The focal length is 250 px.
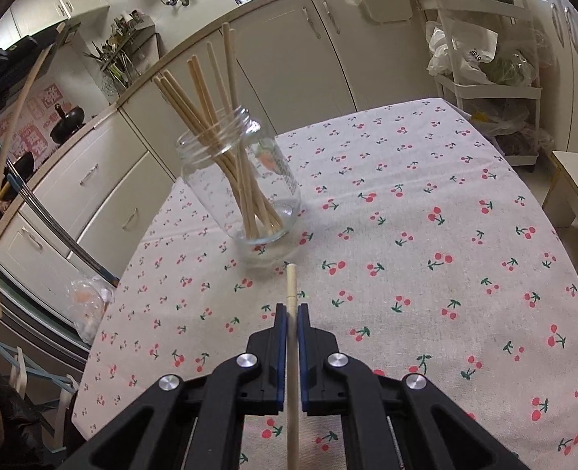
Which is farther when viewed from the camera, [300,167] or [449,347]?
[300,167]

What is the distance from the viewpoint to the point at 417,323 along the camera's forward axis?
12.9cm

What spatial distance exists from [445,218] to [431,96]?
2.878ft

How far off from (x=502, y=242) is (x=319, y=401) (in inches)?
6.55

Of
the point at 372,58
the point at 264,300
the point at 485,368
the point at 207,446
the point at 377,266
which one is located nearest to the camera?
the point at 207,446

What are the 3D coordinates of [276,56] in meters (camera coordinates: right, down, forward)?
(-0.050, -0.694, 0.784)

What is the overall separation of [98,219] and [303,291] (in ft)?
3.98

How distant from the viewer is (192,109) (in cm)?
18.8

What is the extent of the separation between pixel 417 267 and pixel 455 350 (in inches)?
2.54

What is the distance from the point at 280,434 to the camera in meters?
0.11

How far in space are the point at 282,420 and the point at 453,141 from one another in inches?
11.94

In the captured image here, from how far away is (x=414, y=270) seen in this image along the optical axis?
15.4 centimetres

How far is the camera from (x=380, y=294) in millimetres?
154

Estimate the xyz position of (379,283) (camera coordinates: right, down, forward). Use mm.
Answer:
(61, 33, 160)

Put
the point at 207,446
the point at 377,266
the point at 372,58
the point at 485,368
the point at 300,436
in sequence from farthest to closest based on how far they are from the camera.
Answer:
the point at 372,58 → the point at 377,266 → the point at 300,436 → the point at 485,368 → the point at 207,446

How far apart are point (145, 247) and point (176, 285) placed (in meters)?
0.14

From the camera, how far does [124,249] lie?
3.545ft

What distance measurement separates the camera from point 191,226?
32.1 cm

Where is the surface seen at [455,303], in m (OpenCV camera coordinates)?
(0.103, 0.040, 0.124)

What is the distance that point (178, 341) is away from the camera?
0.20 meters

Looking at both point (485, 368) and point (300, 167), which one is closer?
point (485, 368)

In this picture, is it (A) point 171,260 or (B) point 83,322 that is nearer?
(A) point 171,260

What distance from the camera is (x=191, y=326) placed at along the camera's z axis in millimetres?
202
